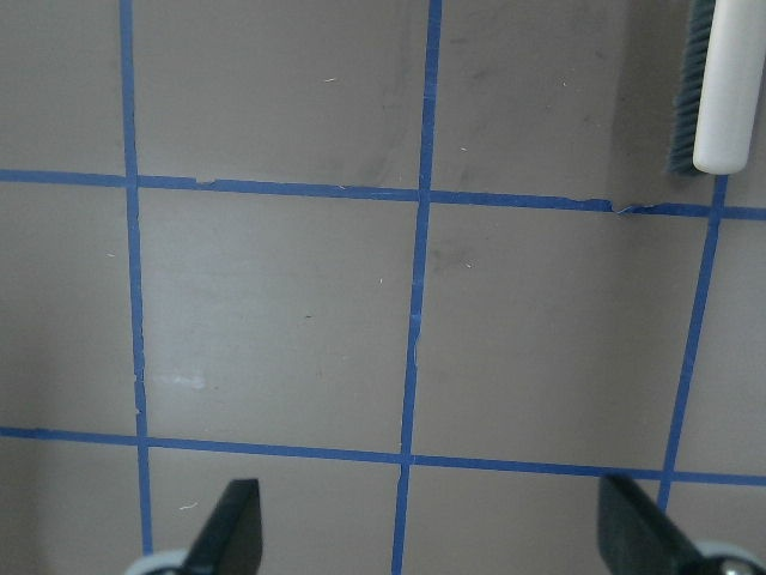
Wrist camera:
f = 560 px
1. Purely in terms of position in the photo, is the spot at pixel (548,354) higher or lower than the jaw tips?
Higher
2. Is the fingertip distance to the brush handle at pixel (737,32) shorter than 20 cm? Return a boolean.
False
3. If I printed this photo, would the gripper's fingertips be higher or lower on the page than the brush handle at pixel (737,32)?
Lower
